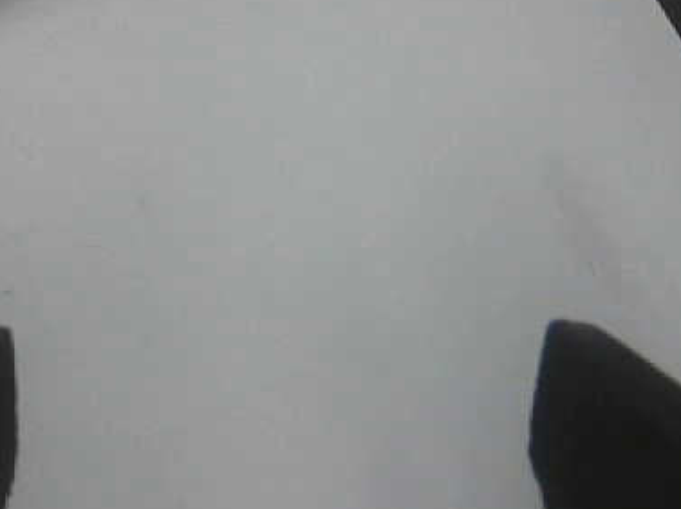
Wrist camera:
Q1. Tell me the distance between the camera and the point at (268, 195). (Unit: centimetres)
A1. 43.9

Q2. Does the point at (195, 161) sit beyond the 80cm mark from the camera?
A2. no

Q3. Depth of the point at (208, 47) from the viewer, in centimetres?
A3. 49.7

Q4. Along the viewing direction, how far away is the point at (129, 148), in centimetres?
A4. 45.4

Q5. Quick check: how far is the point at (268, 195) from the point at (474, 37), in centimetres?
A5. 16.1

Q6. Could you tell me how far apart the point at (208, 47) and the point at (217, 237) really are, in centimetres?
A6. 13.1

